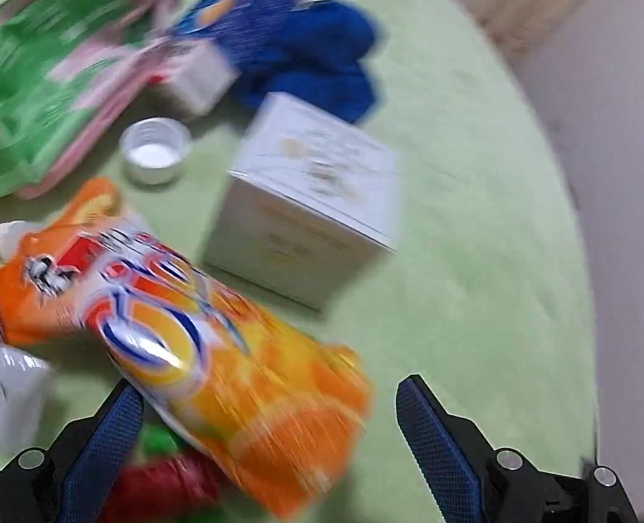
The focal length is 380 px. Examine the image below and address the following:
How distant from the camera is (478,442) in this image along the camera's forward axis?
0.079 metres

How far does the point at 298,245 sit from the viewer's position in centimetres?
13.2

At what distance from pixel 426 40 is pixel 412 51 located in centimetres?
8.9

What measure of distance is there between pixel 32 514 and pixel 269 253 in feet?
0.376

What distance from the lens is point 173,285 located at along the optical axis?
0.102m

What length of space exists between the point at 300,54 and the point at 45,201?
140 mm

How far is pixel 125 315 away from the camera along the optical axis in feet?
0.298

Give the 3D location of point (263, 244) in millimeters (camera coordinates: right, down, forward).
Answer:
(-21, -6, 136)

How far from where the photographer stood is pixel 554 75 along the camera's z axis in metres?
1.523

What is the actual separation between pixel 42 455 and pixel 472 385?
200 millimetres

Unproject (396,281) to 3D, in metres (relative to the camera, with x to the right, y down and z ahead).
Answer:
(0.040, 0.010, 0.202)

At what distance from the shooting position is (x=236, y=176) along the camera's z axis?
4.33 inches

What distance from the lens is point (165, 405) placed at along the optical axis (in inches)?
3.45

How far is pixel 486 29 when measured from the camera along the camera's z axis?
163.2 cm

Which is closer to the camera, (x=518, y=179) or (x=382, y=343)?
(x=382, y=343)

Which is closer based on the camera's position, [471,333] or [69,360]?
[69,360]

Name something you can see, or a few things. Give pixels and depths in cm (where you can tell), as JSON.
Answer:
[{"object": "orange snack bag", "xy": [208, 354]}, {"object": "white box", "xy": [306, 200], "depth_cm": 11.4}, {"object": "blue pack", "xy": [269, 22], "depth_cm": 16.1}, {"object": "green bed", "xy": [485, 379], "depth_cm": 20.0}, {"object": "green bag", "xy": [23, 96]}, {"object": "bottle cap", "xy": [156, 151], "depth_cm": 17.0}]

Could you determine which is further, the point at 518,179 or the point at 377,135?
the point at 518,179
